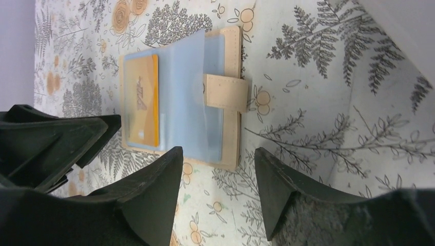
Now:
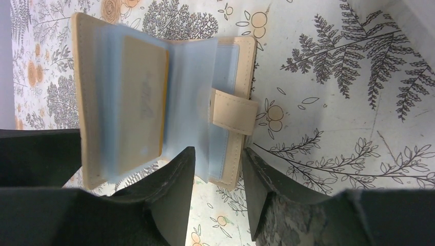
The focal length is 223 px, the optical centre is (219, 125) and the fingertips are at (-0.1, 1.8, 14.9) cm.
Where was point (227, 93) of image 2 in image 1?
[218, 75]
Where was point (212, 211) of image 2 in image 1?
[208, 198]
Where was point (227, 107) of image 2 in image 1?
[219, 87]
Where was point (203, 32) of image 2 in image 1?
[199, 30]
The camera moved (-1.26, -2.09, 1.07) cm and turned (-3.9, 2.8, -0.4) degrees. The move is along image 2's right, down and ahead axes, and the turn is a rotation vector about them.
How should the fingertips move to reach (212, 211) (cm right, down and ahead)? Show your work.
Match in image 1: (208, 198)
Lens distortion: small
With the camera's turn undone = (208, 198) rotated by (3.9, -2.8, 0.4) degrees = (197, 182)
Shift in y = 182 − 211 = -29 px
Pixels from centre = 182 − 125 = 57 px
Depth = (focal length × move down − pixels from centre × move ahead) ÷ shift = (223 × (-2.09) − 57 × 1.07) ÷ (-29) = (-466.07 − 60.99) ÷ (-29) = -527.06 ÷ (-29) = 18.2 cm
Right of the camera = (x − centre x) × depth ÷ focal length = (212 − 219) × 18.2 ÷ 223 = -0.6 cm
Down from the camera = (y − centre y) × depth ÷ focal length = (211 − 125) × 18.2 ÷ 223 = 7.0 cm
Offset = (right, down, depth) − fingertips = (-0.6, 7.0, 18.2) − (-0.1, 1.8, 14.9) = (-0.5, 5.2, 3.3) cm
If I closed now, would that point be between the fingertips? no
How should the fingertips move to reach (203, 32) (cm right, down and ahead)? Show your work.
Match in image 1: (199, 30)
Lens distortion: small
With the camera's turn undone = (199, 30) rotated by (3.9, -2.8, 0.4) degrees = (188, 11)
Shift in y = 11 − 32 = -21 px
Pixels from centre = 11 − 125 = -114 px
Depth = (focal length × move down − pixels from centre × move ahead) ÷ shift = (223 × (-2.09) − (-114) × 1.07) ÷ (-21) = (-466.07 − (-121.98)) ÷ (-21) = -344.09 ÷ (-21) = 16.4 cm
Right of the camera = (x − centre x) × depth ÷ focal length = (203 − 219) × 16.4 ÷ 223 = -1.2 cm
Down from the camera = (y − centre y) × depth ÷ focal length = (32 − 125) × 16.4 ÷ 223 = -6.8 cm
Offset = (right, down, depth) − fingertips = (-1.2, -6.8, 16.4) − (-0.1, 1.8, 14.9) = (-1.1, -8.6, 1.5) cm
If I closed now, would that point be between the fingertips? no
